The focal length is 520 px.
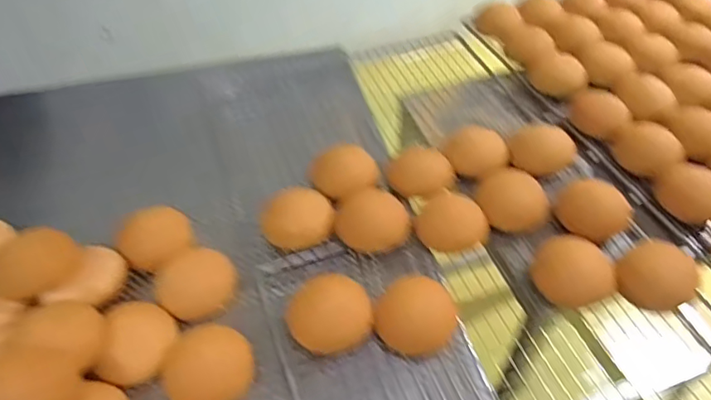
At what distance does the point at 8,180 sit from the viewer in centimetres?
110.7

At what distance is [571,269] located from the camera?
67.5cm

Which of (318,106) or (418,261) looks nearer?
(418,261)

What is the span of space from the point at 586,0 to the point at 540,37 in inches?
7.66

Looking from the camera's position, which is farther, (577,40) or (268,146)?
(577,40)

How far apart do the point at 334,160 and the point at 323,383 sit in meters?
0.339

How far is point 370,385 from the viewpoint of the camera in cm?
60.4

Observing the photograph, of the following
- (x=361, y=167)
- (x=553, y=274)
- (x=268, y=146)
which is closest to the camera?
(x=553, y=274)

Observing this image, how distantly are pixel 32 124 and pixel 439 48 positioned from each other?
0.877m

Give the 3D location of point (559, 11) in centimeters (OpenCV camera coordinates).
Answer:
(40.8, -37.6, 104.4)

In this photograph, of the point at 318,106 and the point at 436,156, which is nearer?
the point at 436,156

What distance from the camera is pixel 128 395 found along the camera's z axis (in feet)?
1.984

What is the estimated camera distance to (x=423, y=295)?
0.648 metres

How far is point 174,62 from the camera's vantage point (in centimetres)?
223.0

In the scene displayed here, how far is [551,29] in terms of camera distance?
1067 mm

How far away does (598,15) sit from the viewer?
1.097 meters

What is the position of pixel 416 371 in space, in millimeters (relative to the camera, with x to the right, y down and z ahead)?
(73, 205, 612)

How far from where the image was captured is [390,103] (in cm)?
96.4

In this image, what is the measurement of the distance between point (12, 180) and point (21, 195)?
3.6cm

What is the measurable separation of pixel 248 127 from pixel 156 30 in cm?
151.5

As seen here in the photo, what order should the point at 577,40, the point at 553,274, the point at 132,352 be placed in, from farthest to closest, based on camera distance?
the point at 577,40 > the point at 553,274 > the point at 132,352

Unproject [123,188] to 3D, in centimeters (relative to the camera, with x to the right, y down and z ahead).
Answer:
(-55.9, -2.7, 128.0)

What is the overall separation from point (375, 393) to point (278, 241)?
24.7cm
